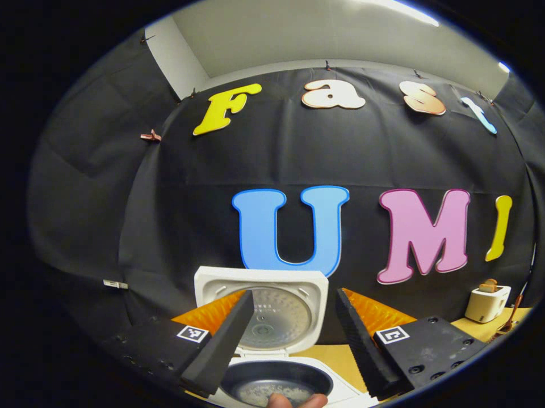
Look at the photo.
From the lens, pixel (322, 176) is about 490 mm away.
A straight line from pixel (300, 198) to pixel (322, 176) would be 96 mm long.
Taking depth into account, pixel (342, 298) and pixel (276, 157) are 495 mm apart.
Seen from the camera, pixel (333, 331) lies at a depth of 413 mm.
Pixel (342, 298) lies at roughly 115 mm from the camera.
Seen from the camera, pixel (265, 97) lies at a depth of 636 mm.
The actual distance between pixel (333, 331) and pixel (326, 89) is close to 990 mm.
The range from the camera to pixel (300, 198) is 495 mm.
